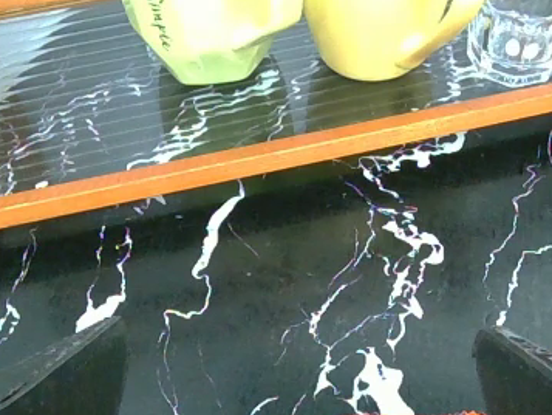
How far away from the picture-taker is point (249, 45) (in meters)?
0.284

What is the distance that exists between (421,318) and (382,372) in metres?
0.030

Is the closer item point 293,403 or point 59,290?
point 293,403

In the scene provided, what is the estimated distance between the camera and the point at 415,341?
23.8 cm

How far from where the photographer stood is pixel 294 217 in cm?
28.4

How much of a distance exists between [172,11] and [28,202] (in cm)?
10.4

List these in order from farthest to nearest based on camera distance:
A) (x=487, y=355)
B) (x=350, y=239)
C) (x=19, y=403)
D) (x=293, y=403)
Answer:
1. (x=350, y=239)
2. (x=293, y=403)
3. (x=487, y=355)
4. (x=19, y=403)

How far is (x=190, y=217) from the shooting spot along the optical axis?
0.289m

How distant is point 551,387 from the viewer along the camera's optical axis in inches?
3.96

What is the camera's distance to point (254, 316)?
0.826 feet

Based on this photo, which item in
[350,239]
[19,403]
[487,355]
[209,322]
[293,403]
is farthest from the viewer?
[350,239]

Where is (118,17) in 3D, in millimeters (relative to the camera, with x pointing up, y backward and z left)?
(115, -387, 96)

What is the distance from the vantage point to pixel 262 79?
33.7cm

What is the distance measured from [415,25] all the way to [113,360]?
20.9 cm

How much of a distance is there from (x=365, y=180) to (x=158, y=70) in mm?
140

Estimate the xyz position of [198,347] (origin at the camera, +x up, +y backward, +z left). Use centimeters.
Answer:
(-5.8, -24.5, 3.2)

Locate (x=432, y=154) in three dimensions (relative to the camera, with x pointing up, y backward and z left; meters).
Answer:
(0.026, -0.302, -0.078)

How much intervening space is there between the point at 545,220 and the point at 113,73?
9.64 inches

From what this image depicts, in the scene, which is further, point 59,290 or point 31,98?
point 31,98

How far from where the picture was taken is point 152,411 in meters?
0.230

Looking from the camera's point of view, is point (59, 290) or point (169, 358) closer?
point (169, 358)

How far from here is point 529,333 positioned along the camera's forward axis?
0.236 metres

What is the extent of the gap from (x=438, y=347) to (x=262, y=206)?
4.16 inches
